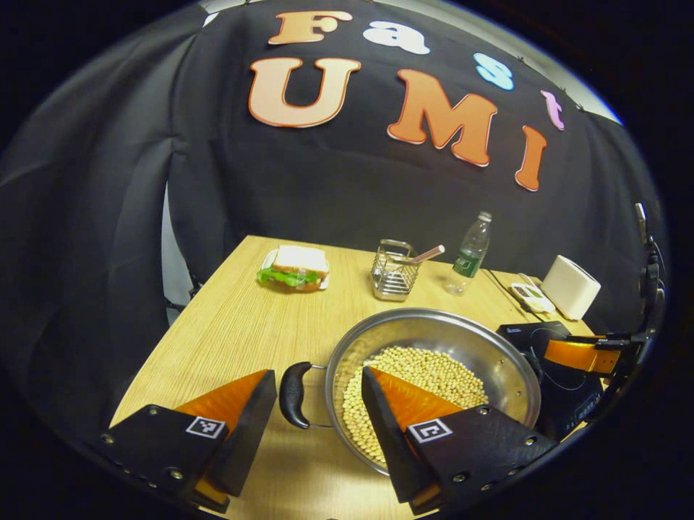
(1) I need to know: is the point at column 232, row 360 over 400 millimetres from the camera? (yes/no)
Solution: No.
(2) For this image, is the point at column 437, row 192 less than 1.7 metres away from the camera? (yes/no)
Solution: Yes.
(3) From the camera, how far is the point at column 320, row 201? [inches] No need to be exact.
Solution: 28 inches.
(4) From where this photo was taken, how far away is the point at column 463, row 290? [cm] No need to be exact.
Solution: 53 centimetres.
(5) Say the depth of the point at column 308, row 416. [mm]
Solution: 202 millimetres.
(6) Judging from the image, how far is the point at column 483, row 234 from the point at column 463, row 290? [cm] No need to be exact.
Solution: 17 centimetres.
